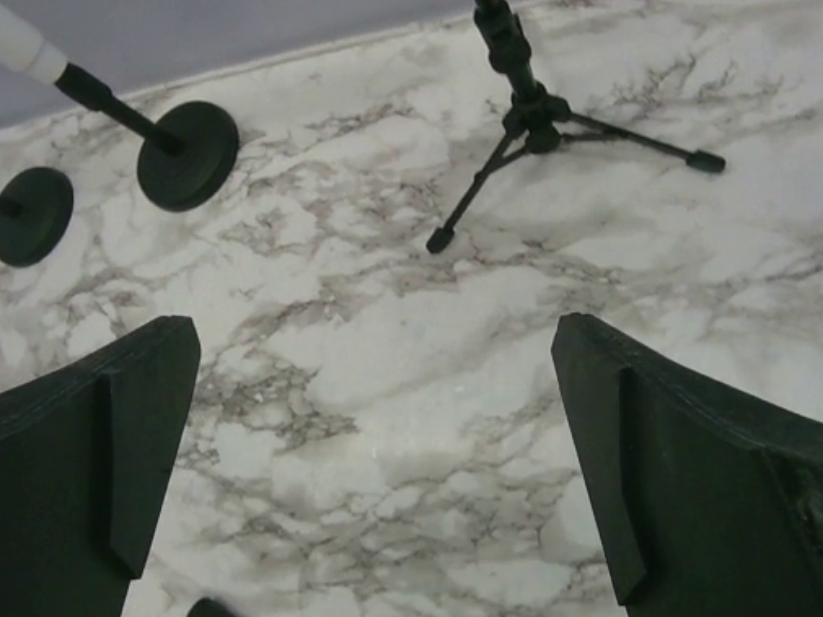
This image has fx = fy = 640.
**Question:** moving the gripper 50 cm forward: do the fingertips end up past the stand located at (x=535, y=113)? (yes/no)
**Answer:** yes

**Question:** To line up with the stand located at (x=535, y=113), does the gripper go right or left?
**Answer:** right

